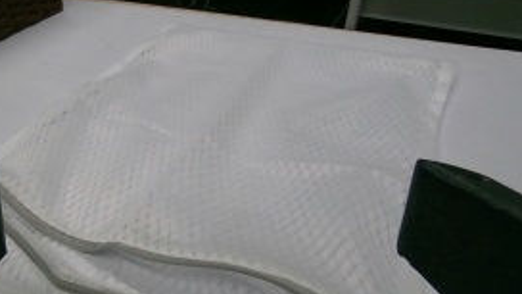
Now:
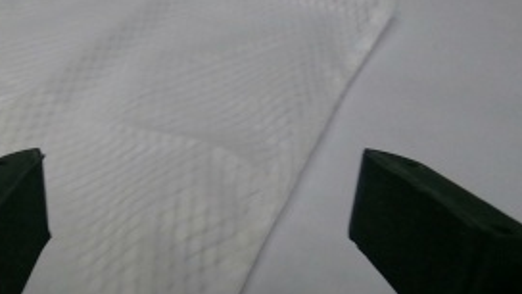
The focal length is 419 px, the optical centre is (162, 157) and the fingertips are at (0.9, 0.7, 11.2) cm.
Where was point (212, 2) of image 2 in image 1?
[301, 72]
